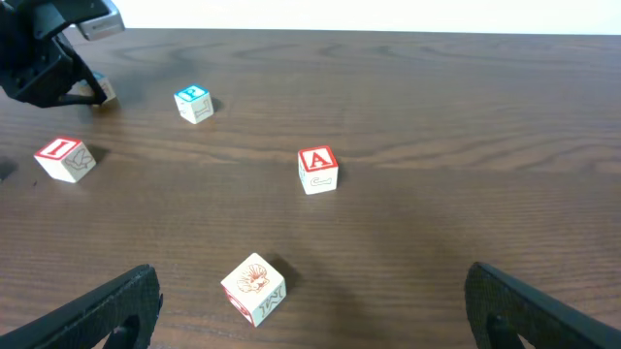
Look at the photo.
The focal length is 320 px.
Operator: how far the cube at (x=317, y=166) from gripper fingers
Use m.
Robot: My estimate: 0.188 m.
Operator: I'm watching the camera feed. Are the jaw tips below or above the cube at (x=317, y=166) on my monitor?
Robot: The jaw tips appear below the cube at (x=317, y=166) in the 2D image.
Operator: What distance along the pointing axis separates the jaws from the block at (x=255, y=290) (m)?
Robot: The block at (x=255, y=290) is 0.079 m ahead.
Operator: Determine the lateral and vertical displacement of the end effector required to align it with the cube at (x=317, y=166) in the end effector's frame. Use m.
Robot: Shift 0.008 m to the right and 0.039 m down.
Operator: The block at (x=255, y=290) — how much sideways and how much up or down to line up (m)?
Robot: 0.034 m to the left and 0.080 m down.
